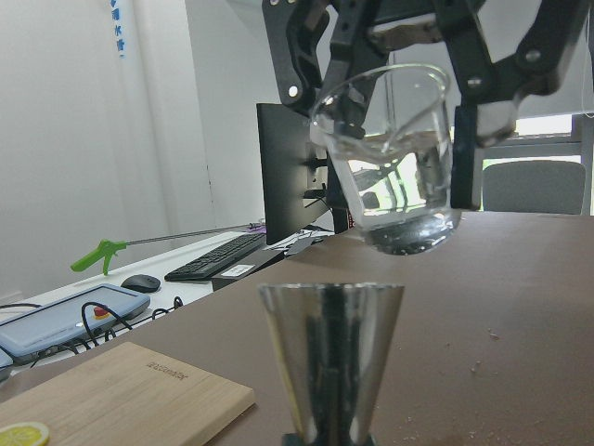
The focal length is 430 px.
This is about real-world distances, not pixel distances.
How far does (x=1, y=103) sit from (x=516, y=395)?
2620 millimetres

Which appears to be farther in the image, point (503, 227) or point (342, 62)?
point (503, 227)

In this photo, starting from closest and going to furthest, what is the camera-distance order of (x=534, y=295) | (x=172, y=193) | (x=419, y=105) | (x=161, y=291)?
(x=419, y=105) → (x=534, y=295) → (x=161, y=291) → (x=172, y=193)

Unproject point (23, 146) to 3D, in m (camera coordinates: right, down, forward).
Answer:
(-1.471, -0.424, 2.312)

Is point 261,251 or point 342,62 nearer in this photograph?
point 342,62

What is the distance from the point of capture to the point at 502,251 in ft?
2.91

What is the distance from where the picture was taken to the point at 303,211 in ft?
3.82

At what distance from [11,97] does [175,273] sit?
173.9 cm

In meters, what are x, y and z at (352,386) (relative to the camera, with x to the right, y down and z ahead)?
(0.016, 0.048, 0.129)

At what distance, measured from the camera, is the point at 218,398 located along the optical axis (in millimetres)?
454

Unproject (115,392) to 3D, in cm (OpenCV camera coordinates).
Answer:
(-20.3, 18.7, 48.1)

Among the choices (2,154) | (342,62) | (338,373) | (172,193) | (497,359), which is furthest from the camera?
(172,193)

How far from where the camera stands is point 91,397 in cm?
47.7

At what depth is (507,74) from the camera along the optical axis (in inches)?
6.29

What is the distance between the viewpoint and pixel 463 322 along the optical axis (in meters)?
0.60

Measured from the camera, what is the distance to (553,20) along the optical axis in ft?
0.49

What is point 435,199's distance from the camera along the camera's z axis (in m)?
0.17

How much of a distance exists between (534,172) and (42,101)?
8.398 ft

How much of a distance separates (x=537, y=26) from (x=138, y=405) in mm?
471

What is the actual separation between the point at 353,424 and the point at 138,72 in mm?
2703

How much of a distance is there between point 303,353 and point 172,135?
8.423 ft

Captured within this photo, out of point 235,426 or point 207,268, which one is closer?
point 235,426

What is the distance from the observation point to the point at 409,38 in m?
0.19
